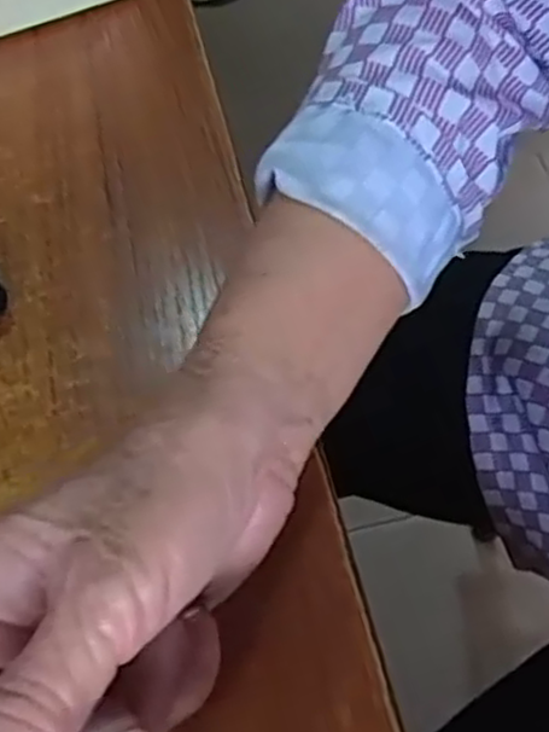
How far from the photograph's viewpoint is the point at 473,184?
0.988ft

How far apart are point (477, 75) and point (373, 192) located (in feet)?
0.22

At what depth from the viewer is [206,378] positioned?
23.5 centimetres

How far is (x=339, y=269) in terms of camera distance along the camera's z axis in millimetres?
260

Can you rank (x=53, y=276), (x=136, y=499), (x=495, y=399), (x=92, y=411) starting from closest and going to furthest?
(x=136, y=499)
(x=92, y=411)
(x=53, y=276)
(x=495, y=399)

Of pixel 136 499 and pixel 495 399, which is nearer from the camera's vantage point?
pixel 136 499

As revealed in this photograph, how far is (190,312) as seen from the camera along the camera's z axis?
1.151 ft

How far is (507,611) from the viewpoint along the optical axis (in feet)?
2.83

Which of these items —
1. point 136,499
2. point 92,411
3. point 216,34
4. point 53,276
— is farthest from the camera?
point 216,34

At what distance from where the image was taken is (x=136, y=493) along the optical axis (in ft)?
0.69

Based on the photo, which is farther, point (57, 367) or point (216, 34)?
point (216, 34)

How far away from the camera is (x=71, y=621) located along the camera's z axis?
19.6 cm

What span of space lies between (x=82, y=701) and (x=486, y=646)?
2.402 ft

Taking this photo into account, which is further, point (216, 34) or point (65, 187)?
point (216, 34)

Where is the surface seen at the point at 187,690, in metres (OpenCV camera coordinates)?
(-0.024, 0.088, 0.236)

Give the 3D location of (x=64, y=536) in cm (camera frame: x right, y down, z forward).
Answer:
(-5.2, 4.2, 20.9)

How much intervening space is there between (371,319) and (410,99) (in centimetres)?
7.9

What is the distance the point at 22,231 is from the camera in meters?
0.38

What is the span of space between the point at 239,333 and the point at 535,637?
714 millimetres

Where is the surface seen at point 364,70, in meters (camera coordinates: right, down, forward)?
(0.032, -0.107, 0.289)

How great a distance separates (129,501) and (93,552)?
15mm

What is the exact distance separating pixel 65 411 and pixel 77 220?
0.340 ft

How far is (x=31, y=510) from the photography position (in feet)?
0.70
